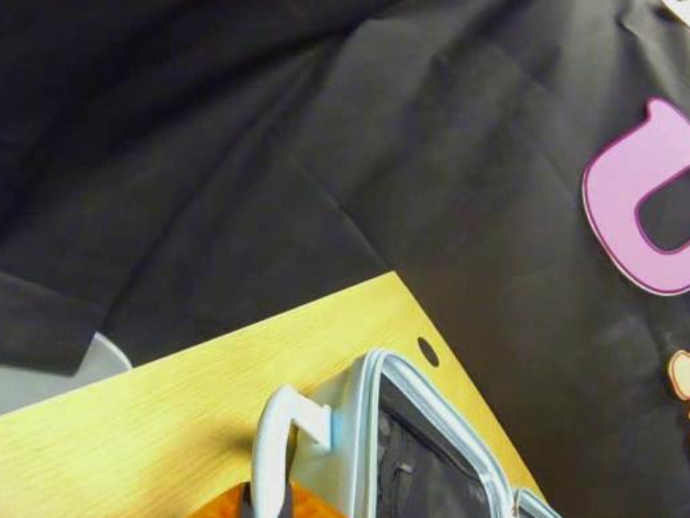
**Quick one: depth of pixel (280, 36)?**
0.545 m

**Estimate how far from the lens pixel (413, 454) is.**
0.260 m

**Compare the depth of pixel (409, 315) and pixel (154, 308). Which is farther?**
pixel (154, 308)

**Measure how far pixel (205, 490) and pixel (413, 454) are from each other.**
0.156 m

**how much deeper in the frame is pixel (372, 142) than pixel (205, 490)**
0.538 m

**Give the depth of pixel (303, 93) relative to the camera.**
0.664 m

